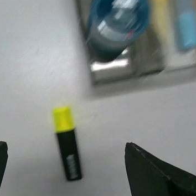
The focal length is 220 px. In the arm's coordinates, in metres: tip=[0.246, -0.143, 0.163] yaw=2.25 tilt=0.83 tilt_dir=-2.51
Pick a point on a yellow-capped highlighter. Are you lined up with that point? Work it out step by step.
Yellow-capped highlighter: pixel (67, 151)
Going straight down, the gripper lands at: (64, 129)
Offset right in the picture ~ 0.004 m
Offset up in the picture ~ -0.030 m
Picture right, in the arm's axes = (cos(yaw), sin(yaw)) = (cos(2.25), sin(2.25)) = (-0.628, 0.778)
Picture up, in the arm's axes = (-sin(yaw), cos(yaw)) = (-0.778, -0.628)
Move = offset right * picture right + offset up * picture up = 0.004 * (-0.628, 0.778) + (-0.030) * (-0.778, -0.628) = (0.021, 0.022) m
Goal = tip + move = (0.246, -0.143) + (0.021, 0.022) = (0.267, -0.121) m
Length of the move = sqrt(0.021**2 + 0.022**2) = 0.030 m
Lined up (within 0.02 m)? 0.030 >= 0.02, so no
